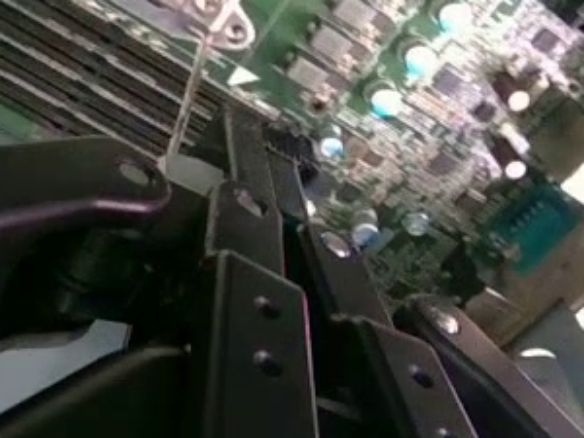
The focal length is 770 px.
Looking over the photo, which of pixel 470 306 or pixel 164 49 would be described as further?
pixel 470 306

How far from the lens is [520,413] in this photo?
0.355 feet

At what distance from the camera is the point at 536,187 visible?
0.245 meters

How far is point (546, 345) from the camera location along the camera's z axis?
0.749 feet

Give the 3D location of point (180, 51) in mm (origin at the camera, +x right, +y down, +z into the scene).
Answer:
(-31, -47, 213)

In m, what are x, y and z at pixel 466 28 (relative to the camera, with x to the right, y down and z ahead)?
(0.047, -0.052, 0.216)

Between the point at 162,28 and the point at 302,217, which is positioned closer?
the point at 302,217

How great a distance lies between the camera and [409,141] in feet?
0.770

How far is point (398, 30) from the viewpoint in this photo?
21.6 centimetres

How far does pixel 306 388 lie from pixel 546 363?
15.4cm

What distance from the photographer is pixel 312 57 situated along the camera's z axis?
0.214 metres

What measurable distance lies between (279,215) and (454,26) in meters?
0.107

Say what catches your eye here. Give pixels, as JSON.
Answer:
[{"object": "thin wire locking lever", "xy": [191, 84]}]

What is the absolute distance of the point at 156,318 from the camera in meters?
0.109

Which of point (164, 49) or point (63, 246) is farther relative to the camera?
point (164, 49)

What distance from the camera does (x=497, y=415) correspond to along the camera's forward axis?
10.9 centimetres

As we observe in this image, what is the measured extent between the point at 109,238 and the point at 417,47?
13.2cm
